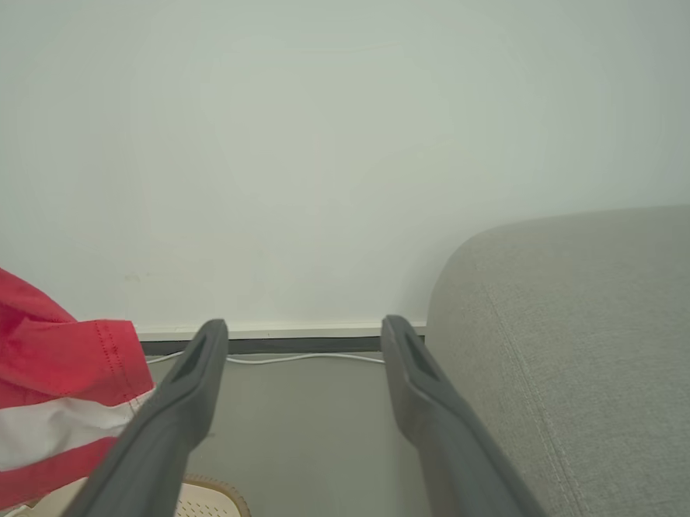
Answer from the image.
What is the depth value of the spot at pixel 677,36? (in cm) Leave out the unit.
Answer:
51.4
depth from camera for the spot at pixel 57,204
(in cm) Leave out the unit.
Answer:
65.6
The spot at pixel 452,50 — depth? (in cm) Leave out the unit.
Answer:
53.3
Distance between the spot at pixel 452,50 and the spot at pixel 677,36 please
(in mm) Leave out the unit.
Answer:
269
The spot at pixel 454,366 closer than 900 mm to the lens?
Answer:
yes
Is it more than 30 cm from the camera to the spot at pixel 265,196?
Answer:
yes
